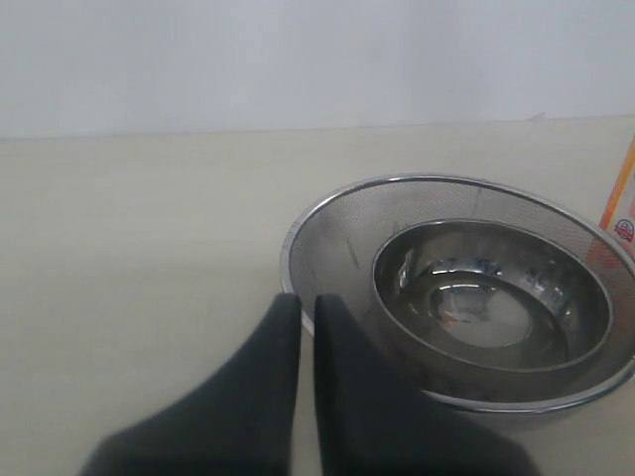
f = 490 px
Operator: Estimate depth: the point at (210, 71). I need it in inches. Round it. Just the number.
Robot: 25
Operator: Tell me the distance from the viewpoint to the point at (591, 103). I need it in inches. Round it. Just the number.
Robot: 28
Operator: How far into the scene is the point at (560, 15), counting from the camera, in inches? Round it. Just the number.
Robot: 25
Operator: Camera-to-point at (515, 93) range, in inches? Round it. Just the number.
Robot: 27
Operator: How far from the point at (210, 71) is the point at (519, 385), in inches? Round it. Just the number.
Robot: 21
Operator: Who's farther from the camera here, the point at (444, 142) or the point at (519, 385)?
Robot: point at (444, 142)
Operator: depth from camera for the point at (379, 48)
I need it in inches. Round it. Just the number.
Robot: 25
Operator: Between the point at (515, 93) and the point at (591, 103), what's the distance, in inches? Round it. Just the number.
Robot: 5
